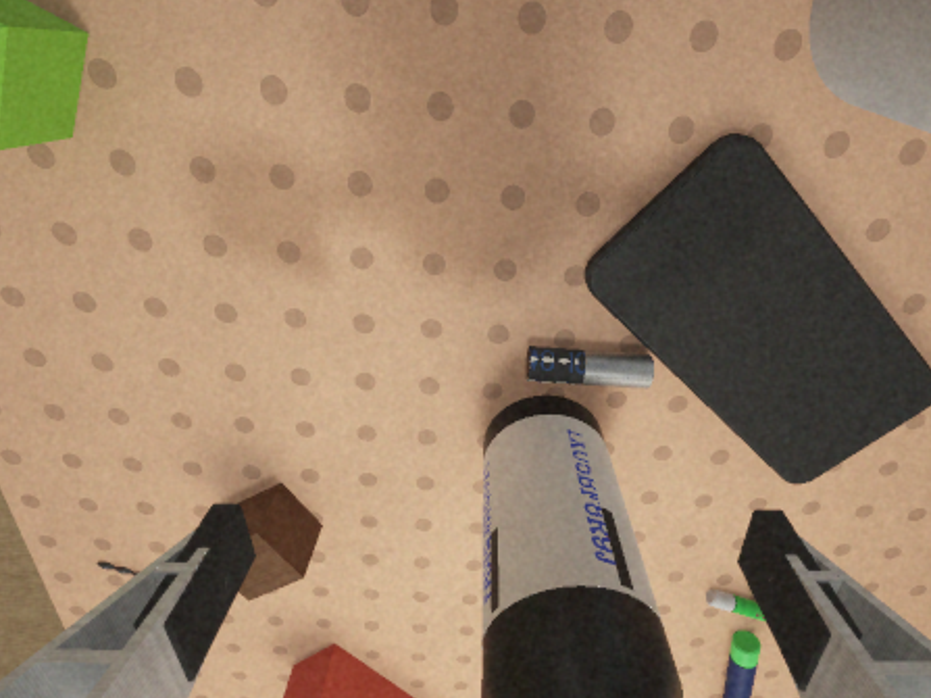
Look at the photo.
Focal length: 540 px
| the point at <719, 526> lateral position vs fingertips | 4 inches to the right |
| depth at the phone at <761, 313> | 8 inches |
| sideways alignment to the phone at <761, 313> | 4 inches to the right |
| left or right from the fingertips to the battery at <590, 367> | right |
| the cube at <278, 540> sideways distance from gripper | 4 inches to the left |
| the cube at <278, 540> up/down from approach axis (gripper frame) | 4 inches down |
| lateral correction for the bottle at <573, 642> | right |
